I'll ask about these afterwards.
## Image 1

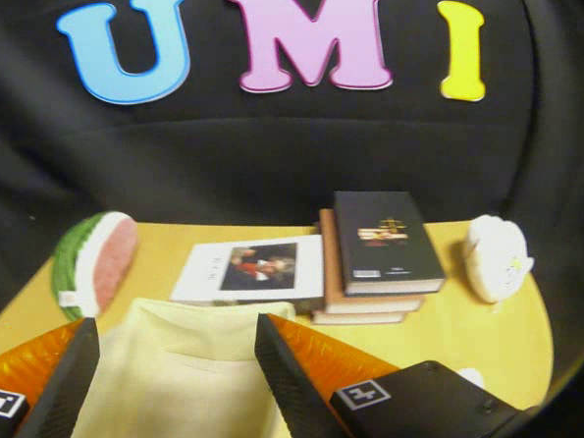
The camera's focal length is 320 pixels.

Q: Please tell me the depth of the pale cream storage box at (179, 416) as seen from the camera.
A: 14.3 in
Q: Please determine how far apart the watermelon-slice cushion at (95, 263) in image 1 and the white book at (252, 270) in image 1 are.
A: 11.5 in
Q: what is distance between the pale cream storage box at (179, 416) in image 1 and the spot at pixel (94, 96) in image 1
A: 32.6 in
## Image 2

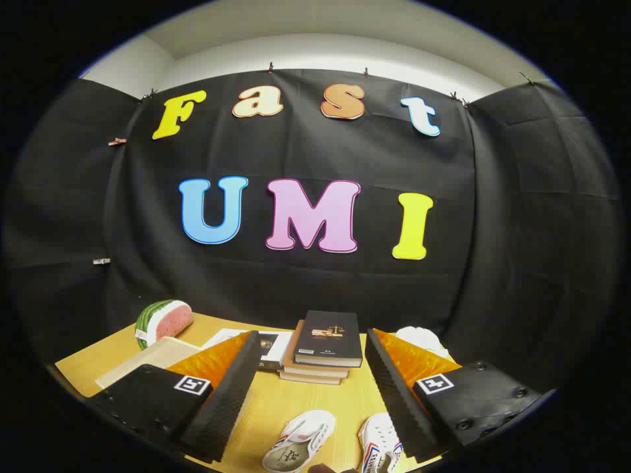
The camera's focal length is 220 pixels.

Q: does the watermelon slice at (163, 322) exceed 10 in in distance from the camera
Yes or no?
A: yes
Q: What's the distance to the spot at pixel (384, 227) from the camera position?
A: 33.1 in
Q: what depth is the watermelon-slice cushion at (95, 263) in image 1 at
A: 19.9 in
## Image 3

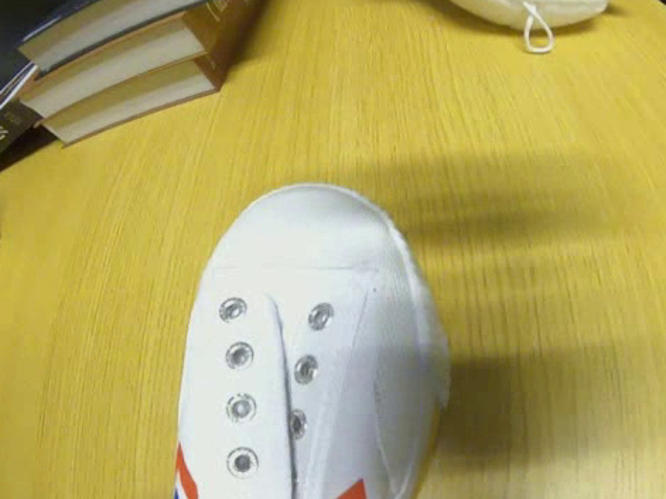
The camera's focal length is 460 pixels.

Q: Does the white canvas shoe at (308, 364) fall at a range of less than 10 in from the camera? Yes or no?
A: yes
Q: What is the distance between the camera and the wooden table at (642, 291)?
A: 5.9 in
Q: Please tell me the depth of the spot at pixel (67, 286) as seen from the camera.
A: 10.5 in
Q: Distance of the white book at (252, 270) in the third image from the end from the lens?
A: 22.7 in
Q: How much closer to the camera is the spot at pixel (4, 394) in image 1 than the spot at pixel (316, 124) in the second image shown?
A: 29.8 in
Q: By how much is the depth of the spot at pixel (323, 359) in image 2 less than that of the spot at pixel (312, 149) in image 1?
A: 14.4 in
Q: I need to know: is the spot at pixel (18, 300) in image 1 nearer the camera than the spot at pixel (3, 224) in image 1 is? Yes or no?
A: yes
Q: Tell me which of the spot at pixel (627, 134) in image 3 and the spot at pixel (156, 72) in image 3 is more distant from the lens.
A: the spot at pixel (156, 72) in image 3
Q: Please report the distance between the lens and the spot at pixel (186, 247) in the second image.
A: 33.4 in
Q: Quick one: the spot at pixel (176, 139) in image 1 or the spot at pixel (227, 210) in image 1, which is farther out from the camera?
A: the spot at pixel (227, 210) in image 1
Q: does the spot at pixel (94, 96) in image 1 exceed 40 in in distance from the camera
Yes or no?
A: no
